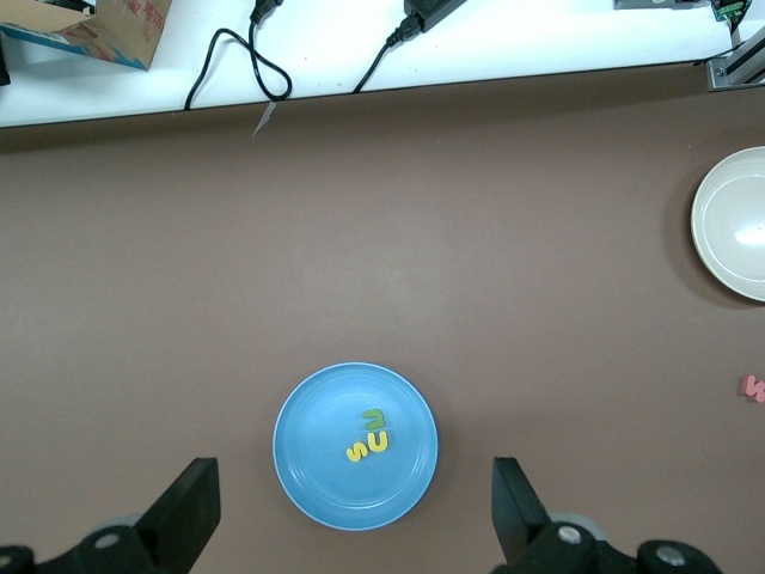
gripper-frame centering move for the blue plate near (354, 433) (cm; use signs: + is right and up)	-3, -15
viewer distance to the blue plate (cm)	57
